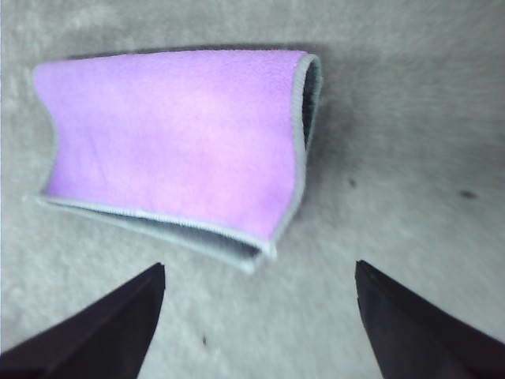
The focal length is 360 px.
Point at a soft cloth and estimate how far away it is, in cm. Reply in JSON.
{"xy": [183, 145], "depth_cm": 24.0}
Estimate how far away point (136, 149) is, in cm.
25.9
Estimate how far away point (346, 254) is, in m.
0.197
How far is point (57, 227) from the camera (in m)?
0.324
